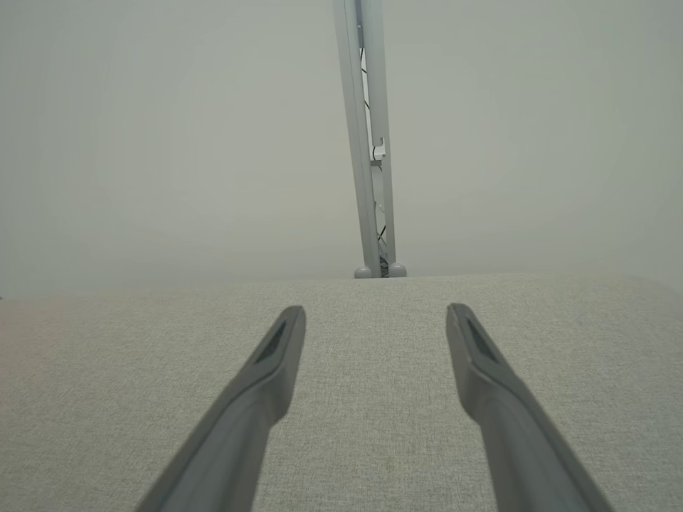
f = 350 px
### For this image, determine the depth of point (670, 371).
About 25.7 centimeters.

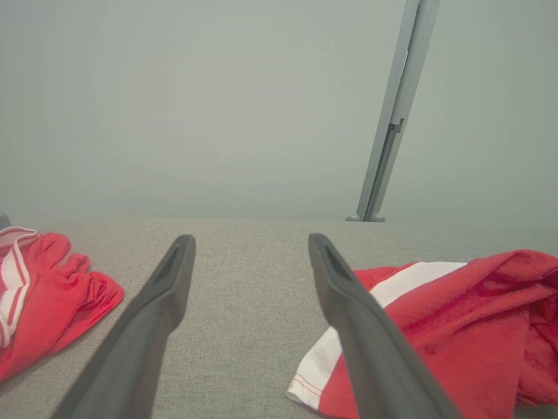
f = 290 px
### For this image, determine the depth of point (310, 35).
About 62.4 centimeters.

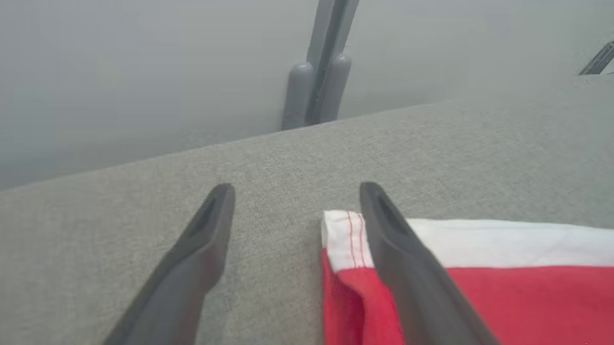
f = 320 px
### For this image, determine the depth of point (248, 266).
About 14.1 centimeters.

